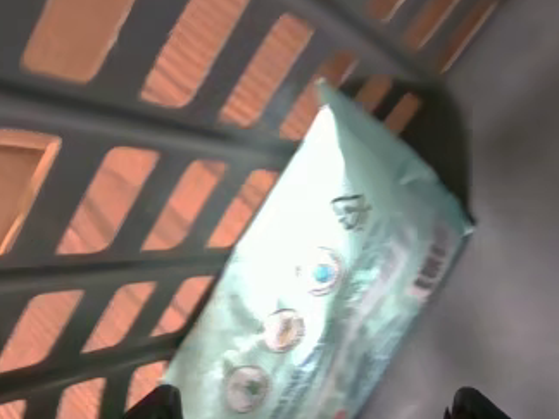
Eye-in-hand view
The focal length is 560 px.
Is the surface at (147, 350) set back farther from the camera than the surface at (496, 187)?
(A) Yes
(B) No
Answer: (B) No
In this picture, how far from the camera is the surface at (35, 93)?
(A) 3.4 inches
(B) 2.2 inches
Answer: (A) 3.4 inches
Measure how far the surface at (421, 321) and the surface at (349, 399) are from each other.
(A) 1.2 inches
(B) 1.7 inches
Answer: (B) 1.7 inches
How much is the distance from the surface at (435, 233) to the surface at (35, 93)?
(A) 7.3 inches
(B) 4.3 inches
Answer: (B) 4.3 inches
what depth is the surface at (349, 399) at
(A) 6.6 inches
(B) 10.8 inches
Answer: (A) 6.6 inches
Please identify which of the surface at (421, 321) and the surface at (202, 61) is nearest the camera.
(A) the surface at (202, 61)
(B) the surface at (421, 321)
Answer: (A) the surface at (202, 61)
